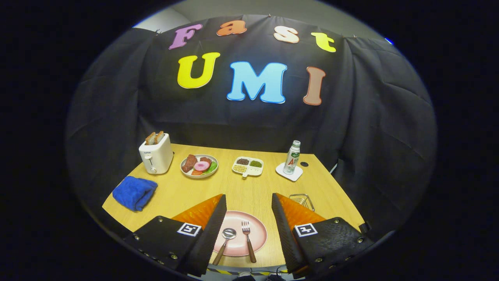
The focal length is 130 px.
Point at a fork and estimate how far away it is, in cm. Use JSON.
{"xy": [245, 223], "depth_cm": 32.1}
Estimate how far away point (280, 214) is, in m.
0.100
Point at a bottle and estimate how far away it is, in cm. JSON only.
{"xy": [293, 153], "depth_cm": 58.1}
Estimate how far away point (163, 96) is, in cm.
64.2
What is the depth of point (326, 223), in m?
0.065
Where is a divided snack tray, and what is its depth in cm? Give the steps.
Pixel: (243, 169)
Edges: (232, 165), (262, 170)
Apparent span = √((262 - 232)² + (170 - 165)²) = 30 px
Real span ≈ 15.4 cm
Distance = focal length · real span / apparent span = 130 · 15.4 / 30 = 66.7 cm
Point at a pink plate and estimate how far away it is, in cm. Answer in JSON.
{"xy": [259, 237], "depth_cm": 27.3}
